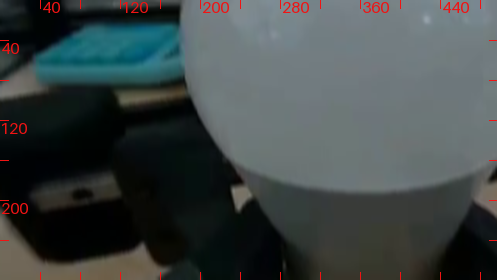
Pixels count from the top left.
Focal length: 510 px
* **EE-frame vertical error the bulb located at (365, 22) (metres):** 0.05 up
